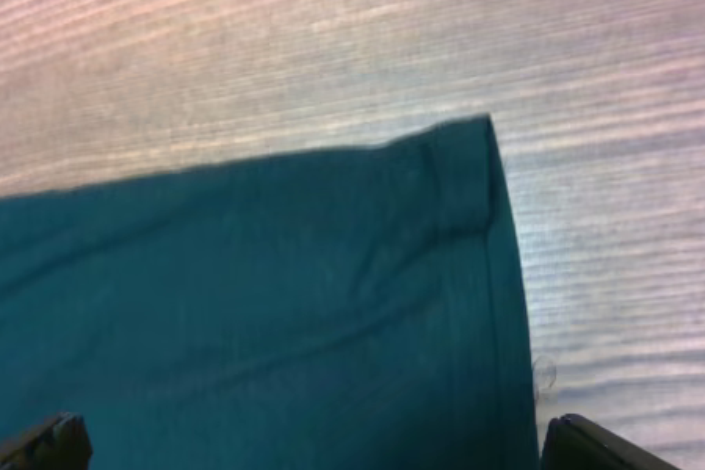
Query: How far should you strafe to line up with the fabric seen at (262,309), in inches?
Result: left 0.9in
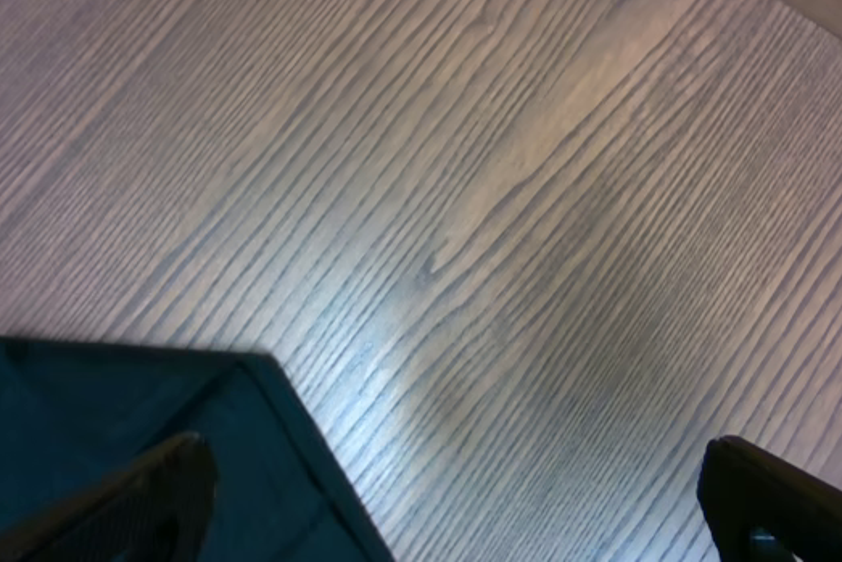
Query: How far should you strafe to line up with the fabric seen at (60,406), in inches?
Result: left 8.4in
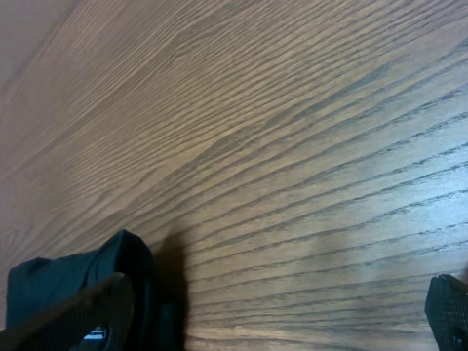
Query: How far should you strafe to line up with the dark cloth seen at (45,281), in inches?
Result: left 6.8in
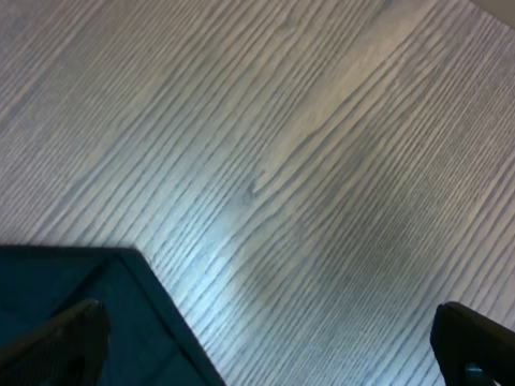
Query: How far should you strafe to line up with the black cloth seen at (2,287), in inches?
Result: left 8.4in
